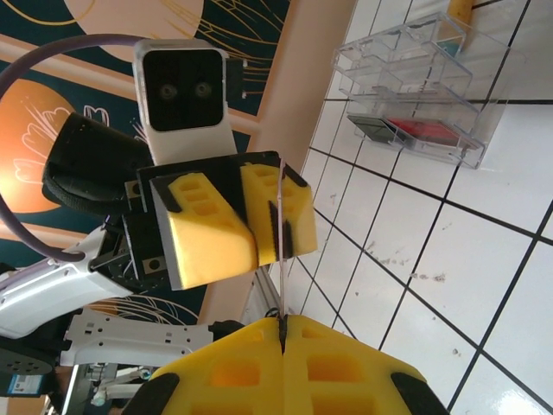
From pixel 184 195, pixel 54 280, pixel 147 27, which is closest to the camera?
pixel 184 195

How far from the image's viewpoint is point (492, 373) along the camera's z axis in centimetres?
26.2

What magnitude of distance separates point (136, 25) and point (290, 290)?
587 millimetres

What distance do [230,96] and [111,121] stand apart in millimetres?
598

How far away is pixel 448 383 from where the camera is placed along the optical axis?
29.5 centimetres

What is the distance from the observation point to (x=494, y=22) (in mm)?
331

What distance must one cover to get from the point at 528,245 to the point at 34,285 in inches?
17.55

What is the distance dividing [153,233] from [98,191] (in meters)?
0.073

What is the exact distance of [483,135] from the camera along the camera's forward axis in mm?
316

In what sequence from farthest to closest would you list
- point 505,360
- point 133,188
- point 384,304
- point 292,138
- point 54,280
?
point 292,138 > point 384,304 > point 54,280 > point 505,360 > point 133,188

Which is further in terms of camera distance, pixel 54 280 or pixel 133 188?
pixel 54 280

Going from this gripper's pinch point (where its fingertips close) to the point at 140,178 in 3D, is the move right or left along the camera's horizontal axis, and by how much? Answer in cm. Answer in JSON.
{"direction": "left", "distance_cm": 7.4}

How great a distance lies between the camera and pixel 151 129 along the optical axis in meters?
0.180

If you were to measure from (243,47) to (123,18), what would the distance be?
23.1cm

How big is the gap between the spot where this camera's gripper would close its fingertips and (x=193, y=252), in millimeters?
59

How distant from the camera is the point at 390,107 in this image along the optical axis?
46.4 centimetres

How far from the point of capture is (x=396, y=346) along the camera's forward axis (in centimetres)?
36.3

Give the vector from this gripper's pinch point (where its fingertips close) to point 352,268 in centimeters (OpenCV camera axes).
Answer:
(10.3, 4.5, 38.0)

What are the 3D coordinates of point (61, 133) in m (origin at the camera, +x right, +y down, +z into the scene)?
(-0.143, -0.052, 0.226)

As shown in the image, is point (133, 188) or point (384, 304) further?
point (384, 304)

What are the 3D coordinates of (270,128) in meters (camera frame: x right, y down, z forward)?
(-0.012, -0.184, 0.760)

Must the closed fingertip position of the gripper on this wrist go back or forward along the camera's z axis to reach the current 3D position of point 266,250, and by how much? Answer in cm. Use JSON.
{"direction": "forward", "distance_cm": 5.9}

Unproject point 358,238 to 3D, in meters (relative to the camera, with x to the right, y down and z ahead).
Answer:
(0.114, 0.038, 0.474)

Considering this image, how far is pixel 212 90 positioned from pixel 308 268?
458 mm

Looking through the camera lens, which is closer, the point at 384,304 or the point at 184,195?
the point at 184,195

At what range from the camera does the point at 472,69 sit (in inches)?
13.59

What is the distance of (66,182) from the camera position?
0.230m
